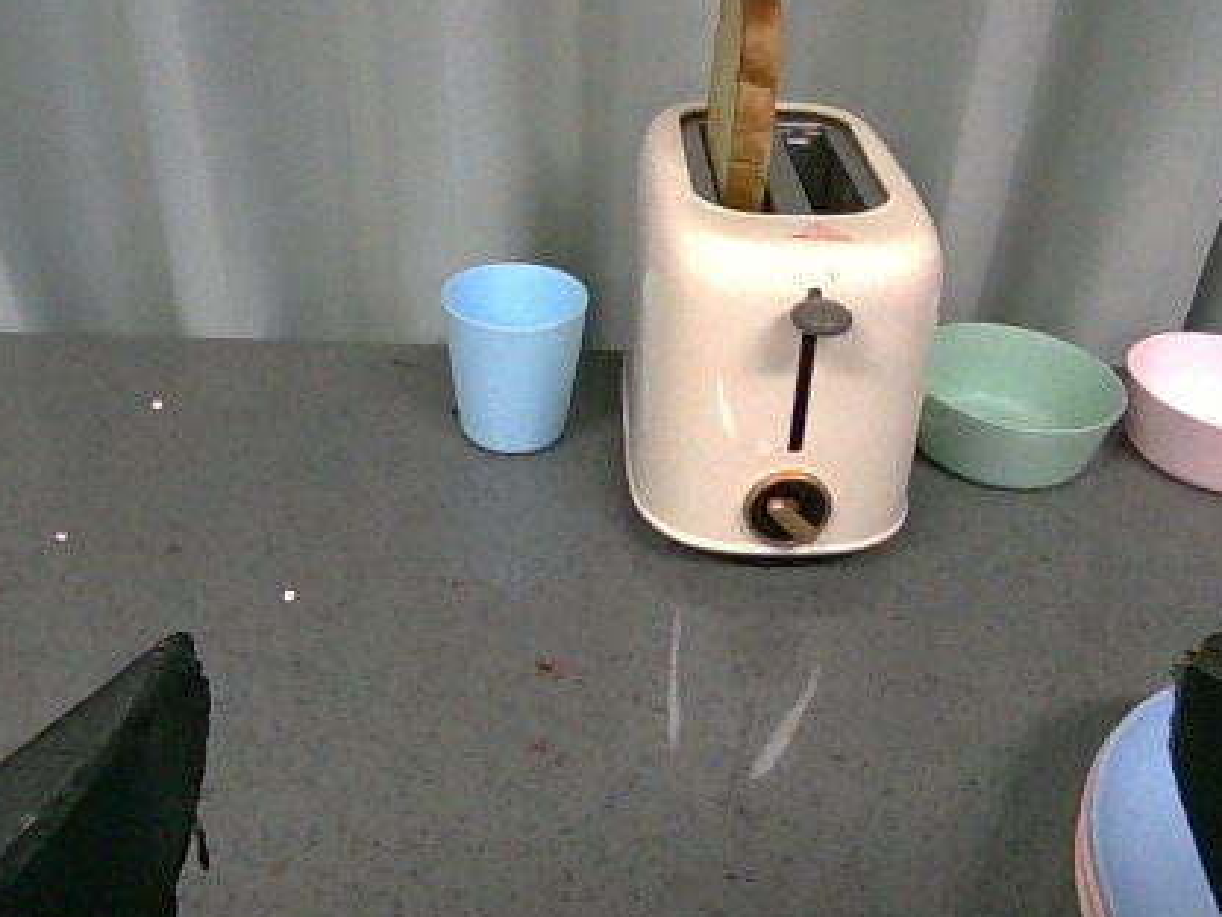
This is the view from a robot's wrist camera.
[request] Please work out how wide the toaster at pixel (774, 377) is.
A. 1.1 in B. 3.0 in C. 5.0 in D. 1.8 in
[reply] C
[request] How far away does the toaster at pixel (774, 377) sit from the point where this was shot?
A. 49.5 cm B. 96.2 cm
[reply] A
